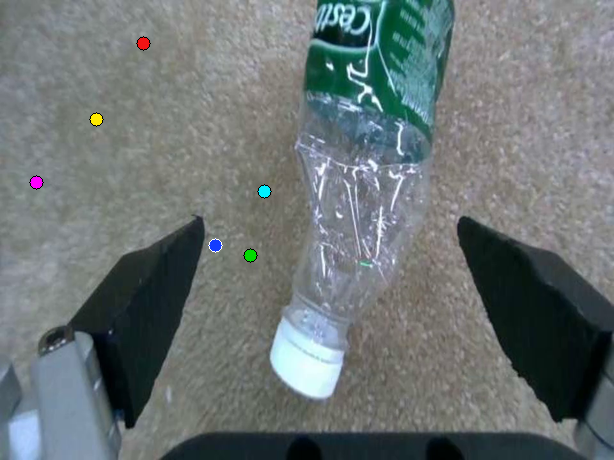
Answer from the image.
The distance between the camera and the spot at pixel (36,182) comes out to 0.213 m.
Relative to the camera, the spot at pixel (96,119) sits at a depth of 0.214 m.
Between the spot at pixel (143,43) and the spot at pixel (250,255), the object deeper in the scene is the spot at pixel (143,43).
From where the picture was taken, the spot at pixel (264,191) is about 0.181 m away.
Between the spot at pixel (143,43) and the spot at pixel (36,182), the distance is 0.102 m.
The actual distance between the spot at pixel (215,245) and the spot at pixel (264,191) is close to 0.037 m.
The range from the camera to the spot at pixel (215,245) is 0.180 m.
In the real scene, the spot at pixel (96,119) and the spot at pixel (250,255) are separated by 0.138 m, point to point.
